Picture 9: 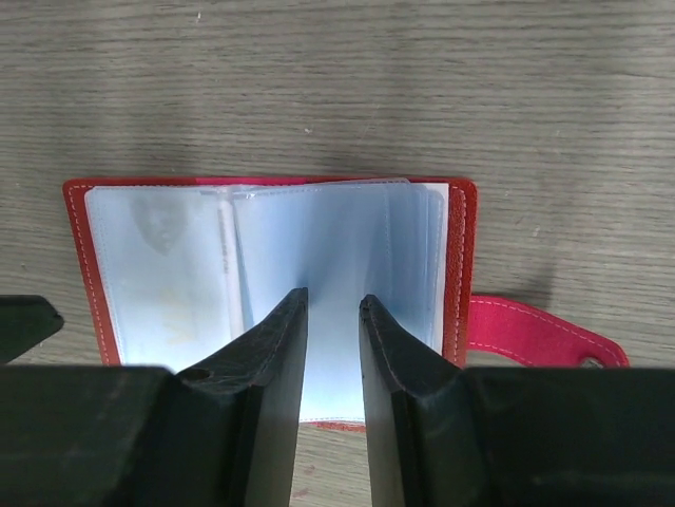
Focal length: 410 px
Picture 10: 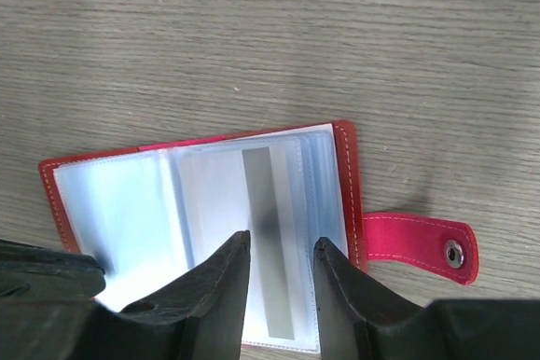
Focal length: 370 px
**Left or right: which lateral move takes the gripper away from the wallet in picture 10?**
Right

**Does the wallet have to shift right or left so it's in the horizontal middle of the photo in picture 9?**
Right

